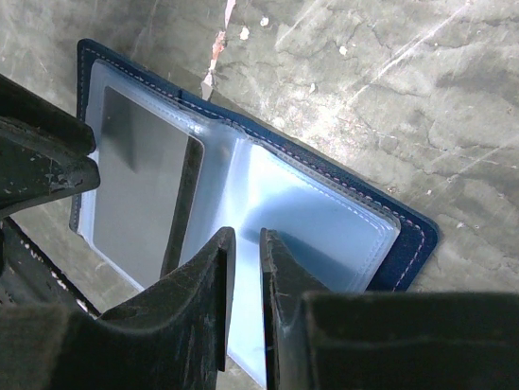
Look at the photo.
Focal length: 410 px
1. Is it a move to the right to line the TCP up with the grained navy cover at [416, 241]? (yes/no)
Yes
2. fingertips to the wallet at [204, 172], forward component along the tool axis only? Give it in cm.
It's 2.2 cm.
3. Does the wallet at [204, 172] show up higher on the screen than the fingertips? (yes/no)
Yes.
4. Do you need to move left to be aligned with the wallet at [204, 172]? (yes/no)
Yes
